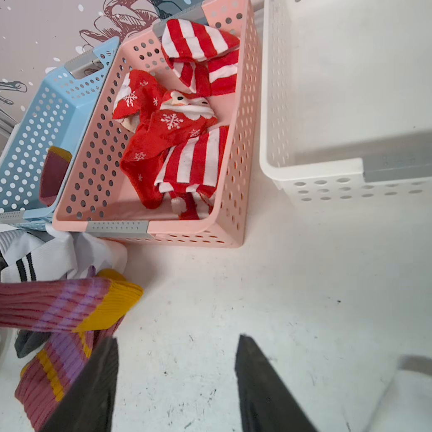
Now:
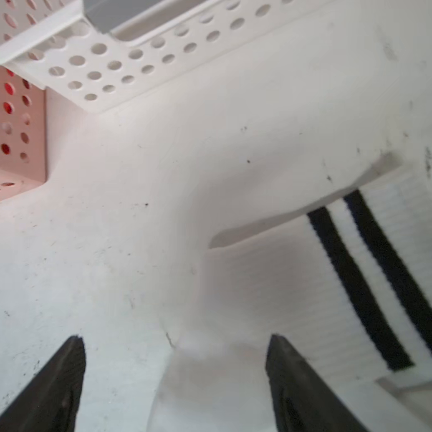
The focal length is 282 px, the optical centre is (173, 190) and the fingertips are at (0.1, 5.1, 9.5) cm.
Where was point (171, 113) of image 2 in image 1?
[375, 232]
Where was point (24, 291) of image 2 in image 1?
[209, 326]
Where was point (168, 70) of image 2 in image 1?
[382, 198]
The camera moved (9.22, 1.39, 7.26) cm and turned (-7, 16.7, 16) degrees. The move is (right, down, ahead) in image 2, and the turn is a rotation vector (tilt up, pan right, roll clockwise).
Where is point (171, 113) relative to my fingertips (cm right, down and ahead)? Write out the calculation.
Same point in image 1: (375, 232)
Lens distortion: small
Without the rotation = (375, 232) rotated by (7, -16.7, -16) degrees = (269, 155)
Shift in x = 269 - 171 = 98 px
Pixels from centre = 269 - 173 = 96 px
Depth = (focal length × move right - pixels from centre × move ahead) / shift = (282 × 9.22 - 96 × 7.26) / 98 = (2600.04 - 696.96) / 98 = 1903.08 / 98 = 19.4 cm
Right of the camera ≈ -0.1 cm
Down from the camera ≈ -4.9 cm
Offset = (right, down, depth) - fingertips = (-0.1, -4.9, 19.4) - (0.1, 5.1, 9.5) = (-0.2, -10.0, 9.9) cm
Is that point where the fingertips would close? no
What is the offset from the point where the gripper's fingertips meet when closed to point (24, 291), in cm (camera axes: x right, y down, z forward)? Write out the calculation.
Same point in image 1: (209, 326)
Lens distortion: small
Without the rotation = (209, 326) rotated by (7, -16.7, -16) degrees = (157, 282)
Shift in x = 157 - 24 = 133 px
Pixels from centre = 157 - 173 = -16 px
Depth = (focal length × move right - pixels from centre × move ahead) / shift = (282 × 9.22 - (-16) × 7.26) / 133 = (2600.04 - (-116.16)) / 133 = 2716.2 / 133 = 20.4 cm
Right of the camera ≈ -10.8 cm
Down from the camera ≈ 6.9 cm
Offset = (right, down, depth) - fingertips = (-10.8, 6.9, 20.4) - (0.1, 5.1, 9.5) = (-10.9, 1.8, 10.9) cm
Is that point where the fingertips would close? no
